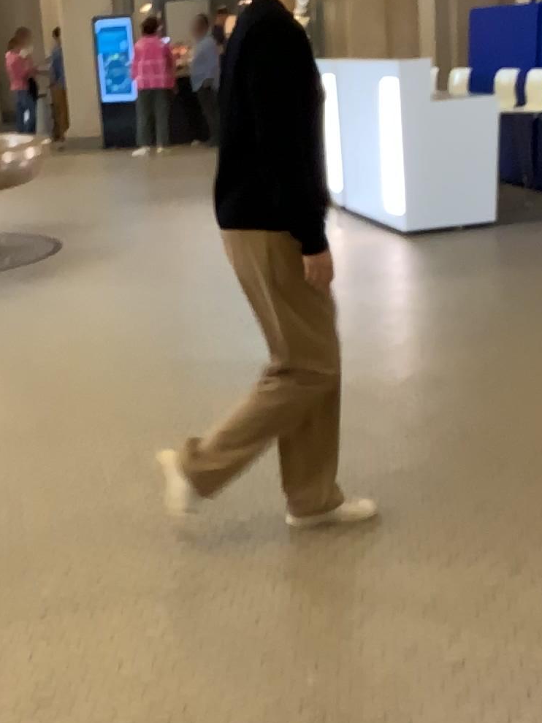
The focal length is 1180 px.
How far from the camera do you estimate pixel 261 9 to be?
2890 mm

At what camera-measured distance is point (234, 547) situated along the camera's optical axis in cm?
332

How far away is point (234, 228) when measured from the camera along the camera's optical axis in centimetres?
305

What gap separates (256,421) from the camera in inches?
126

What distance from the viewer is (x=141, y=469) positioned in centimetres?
394

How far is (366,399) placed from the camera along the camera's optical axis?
458cm

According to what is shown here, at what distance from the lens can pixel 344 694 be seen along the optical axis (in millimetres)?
2596

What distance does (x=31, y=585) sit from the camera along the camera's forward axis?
315 centimetres

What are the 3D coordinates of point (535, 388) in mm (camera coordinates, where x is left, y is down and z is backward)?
(-1007, 99, -4584)

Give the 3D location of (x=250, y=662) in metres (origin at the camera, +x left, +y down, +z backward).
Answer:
(0.05, 0.69, -2.74)

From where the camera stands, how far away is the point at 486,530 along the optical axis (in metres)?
3.37
